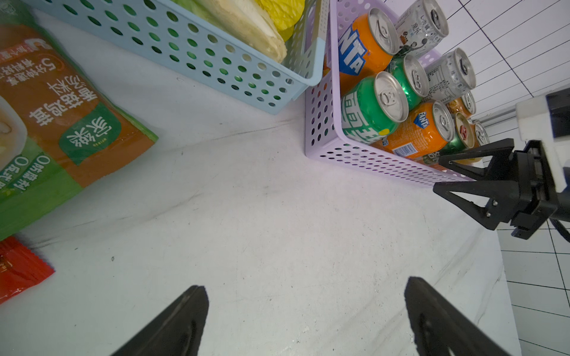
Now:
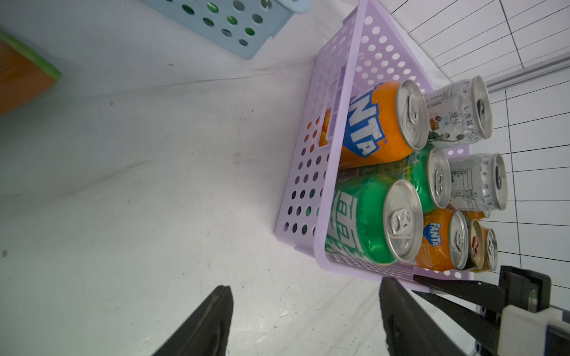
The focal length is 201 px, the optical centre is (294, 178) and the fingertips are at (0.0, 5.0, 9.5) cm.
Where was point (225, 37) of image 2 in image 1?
[259, 101]
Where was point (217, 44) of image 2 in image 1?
[253, 106]
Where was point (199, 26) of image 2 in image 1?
[241, 96]
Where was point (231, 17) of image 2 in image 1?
[264, 90]
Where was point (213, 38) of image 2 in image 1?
[250, 103]
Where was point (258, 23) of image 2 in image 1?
[283, 92]
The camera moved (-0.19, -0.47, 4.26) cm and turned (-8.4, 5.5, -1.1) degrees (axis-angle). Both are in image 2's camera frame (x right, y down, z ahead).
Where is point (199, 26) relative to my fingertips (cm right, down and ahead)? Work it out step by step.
Match in image 1: (241, 96)
Lens distortion: small
Corrected for the turn = (241, 96) rotated by (8.4, -5.5, 1.1) degrees = (217, 54)
Parallax in y = 54 − 26 = 28 px
Pixels from centre = 54 − 178 = -124 px
Depth = (focal length × move down − pixels from centre × move ahead) ÷ parallax = (201 × (-0.47) − (-124) × 4.26) ÷ 28 = (-94.47 − (-528.24)) ÷ 28 = 433.77 ÷ 28 = 15.5 cm
Right of the camera ≈ -7.4 cm
Down from the camera ≈ -11.1 cm
From the fingertips = (right, down, depth) − fingertips = (-7.4, -11.1, 15.5) − (0.0, 5.0, 9.5) = (-7.4, -16.1, 6.0) cm
If I closed now, would that point be between the fingertips? no
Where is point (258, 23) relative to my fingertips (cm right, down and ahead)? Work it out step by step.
Match in image 1: (283, 92)
Lens distortion: small
Corrected for the turn = (283, 92) rotated by (8.4, -5.5, 1.1) degrees = (264, 53)
Parallax in y = 53 − 23 = 30 px
Pixels from centre = 53 − 178 = -125 px
Depth = (focal length × move down − pixels from centre × move ahead) ÷ parallax = (201 × (-0.47) − (-125) × 4.26) ÷ 30 = (-94.47 − (-532.5)) ÷ 30 = 438.03 ÷ 30 = 14.6 cm
Right of the camera ≈ -2.7 cm
Down from the camera ≈ -10.6 cm
From the fingertips = (right, down, depth) − fingertips = (-2.7, -10.6, 14.6) − (0.0, 5.0, 9.5) = (-2.7, -15.6, 5.1) cm
If I closed now, would that point be between the fingertips? no
